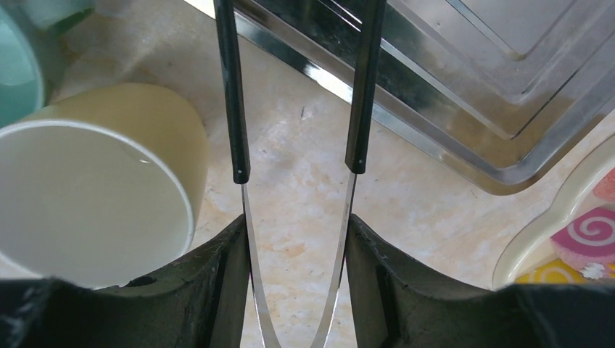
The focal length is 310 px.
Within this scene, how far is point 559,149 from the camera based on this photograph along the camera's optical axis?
251 millimetres

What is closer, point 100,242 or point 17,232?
point 17,232

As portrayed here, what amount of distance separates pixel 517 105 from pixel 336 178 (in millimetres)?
149

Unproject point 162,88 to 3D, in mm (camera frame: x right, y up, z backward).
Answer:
(-87, 52, -185)

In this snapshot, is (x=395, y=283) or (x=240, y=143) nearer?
(x=395, y=283)

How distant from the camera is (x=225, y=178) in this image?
0.771 feet

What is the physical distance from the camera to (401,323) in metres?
0.06

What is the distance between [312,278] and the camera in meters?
0.30

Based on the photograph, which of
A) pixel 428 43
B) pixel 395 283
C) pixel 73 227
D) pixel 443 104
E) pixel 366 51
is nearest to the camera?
pixel 395 283

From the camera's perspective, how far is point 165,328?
0.05 meters

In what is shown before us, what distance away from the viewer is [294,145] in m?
0.23

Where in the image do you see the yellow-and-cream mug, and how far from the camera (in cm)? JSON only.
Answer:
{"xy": [94, 188], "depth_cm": 16.8}

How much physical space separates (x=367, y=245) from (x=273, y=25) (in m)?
0.15

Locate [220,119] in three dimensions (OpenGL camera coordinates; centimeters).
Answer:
(-5.9, 3.8, -21.3)

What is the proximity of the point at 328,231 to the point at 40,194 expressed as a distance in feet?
0.64

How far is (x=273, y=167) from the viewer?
0.23 metres

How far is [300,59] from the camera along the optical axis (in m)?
0.19

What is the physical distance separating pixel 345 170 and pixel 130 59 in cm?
16.3
